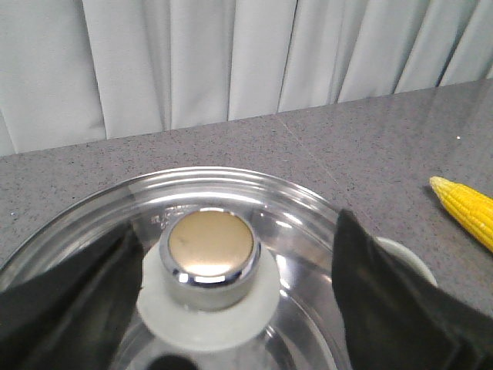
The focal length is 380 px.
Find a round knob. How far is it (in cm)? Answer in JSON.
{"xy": [209, 250], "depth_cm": 16.4}
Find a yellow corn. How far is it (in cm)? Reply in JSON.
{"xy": [470, 206], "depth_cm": 44.8}
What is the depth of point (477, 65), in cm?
82.0
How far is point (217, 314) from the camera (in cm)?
16.8
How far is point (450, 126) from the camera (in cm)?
66.6
